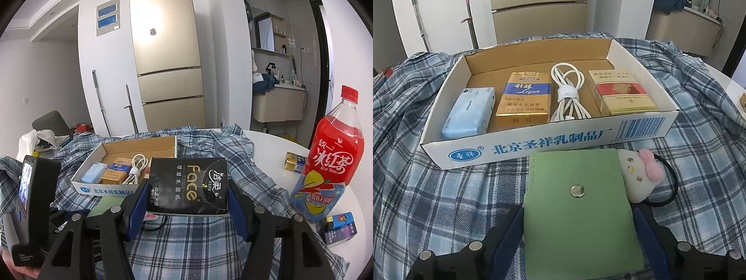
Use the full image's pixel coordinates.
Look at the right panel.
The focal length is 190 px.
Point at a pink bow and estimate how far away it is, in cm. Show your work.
Location: (655, 170)
Opposite edges: (643, 148), (659, 182)
Apparent size = sqrt((659 - 643)^2 + (182 - 148)^2) = 38 px
Physical size: about 3.0 cm
Distance = focal length * physical size / apparent size = 190 * 3.0 / 38 = 15.0 cm
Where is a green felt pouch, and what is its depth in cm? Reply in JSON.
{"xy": [580, 213], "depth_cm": 11.7}
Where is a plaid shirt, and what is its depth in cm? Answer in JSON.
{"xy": [425, 196], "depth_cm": 13.5}
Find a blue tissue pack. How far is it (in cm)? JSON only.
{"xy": [468, 117], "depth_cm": 15.7}
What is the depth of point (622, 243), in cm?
10.6
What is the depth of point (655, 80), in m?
0.192
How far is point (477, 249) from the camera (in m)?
0.067
